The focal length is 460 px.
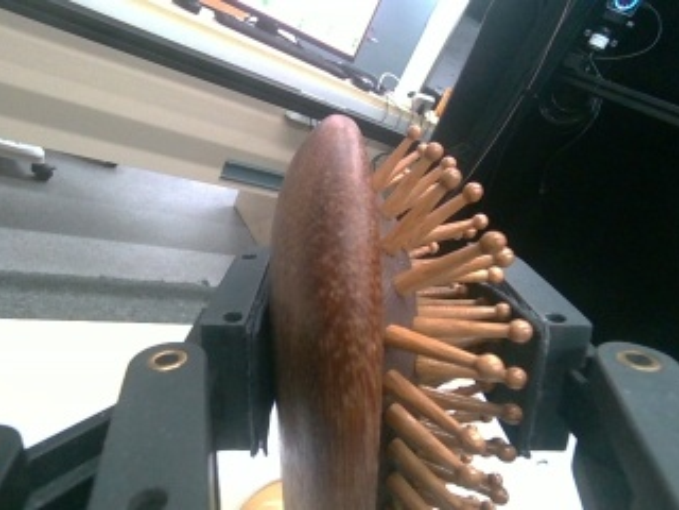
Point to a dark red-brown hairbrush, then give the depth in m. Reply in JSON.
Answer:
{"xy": [327, 319], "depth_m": 0.070}

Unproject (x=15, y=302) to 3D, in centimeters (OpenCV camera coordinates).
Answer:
(-78.5, 11.6, 109.0)

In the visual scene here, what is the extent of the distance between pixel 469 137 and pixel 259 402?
1.318 m

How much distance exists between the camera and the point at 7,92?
3.362ft

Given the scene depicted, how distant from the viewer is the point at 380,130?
1.148 meters

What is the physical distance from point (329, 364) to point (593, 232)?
1341 mm

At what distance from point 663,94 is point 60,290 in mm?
1583

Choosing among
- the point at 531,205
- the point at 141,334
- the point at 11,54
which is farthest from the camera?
the point at 531,205

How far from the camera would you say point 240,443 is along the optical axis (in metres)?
0.082

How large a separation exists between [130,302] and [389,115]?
3.141 ft

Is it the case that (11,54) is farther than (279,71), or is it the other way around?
(279,71)

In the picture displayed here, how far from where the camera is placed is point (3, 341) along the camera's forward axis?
29.2cm

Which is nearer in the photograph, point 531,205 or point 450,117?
point 450,117

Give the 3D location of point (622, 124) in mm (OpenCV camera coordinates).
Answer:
(722, -333, 1185)

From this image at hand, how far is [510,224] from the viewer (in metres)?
1.439

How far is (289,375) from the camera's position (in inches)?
2.98

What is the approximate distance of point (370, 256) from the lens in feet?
0.246

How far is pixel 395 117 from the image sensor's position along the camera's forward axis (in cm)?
147.6
